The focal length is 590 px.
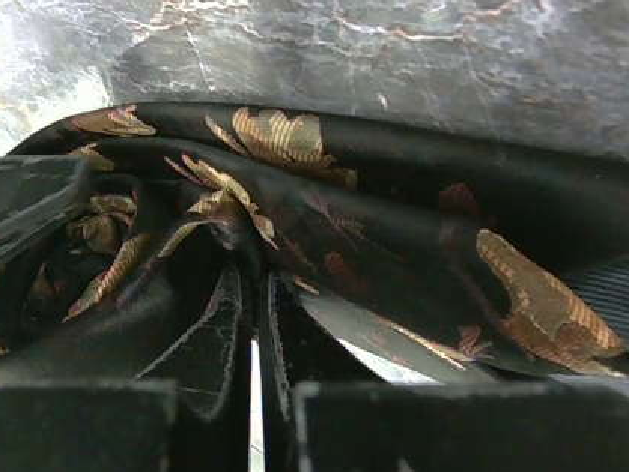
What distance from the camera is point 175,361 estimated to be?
0.085 m

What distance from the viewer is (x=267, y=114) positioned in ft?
0.344

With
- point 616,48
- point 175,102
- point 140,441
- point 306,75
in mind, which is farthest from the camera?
point 175,102

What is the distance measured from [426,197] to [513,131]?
0.77 inches

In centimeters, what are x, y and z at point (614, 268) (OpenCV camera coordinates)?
(4.3, 0.5, 8.9)

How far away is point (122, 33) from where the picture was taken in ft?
0.371

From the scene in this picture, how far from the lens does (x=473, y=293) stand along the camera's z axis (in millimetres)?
98

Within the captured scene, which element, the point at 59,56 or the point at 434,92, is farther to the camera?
the point at 59,56

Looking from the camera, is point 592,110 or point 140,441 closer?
point 140,441

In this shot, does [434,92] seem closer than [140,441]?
No

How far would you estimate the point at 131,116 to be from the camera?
4.95 inches

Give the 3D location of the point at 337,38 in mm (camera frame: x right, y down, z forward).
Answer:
(3, -29, 85)

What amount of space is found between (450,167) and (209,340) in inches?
1.80

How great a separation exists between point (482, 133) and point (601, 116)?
0.016 m

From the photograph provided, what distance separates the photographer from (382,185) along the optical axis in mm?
101

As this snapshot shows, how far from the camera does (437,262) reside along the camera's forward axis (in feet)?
0.321

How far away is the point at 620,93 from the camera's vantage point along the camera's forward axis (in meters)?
0.070

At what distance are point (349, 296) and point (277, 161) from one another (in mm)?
31

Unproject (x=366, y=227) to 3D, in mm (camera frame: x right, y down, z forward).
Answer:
(9, -2, 102)

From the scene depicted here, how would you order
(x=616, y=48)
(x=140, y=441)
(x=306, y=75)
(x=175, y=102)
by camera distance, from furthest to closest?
(x=175, y=102) > (x=306, y=75) > (x=616, y=48) > (x=140, y=441)

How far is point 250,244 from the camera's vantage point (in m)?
0.129

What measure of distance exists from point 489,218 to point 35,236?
0.280ft

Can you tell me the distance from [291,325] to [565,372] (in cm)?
4.5
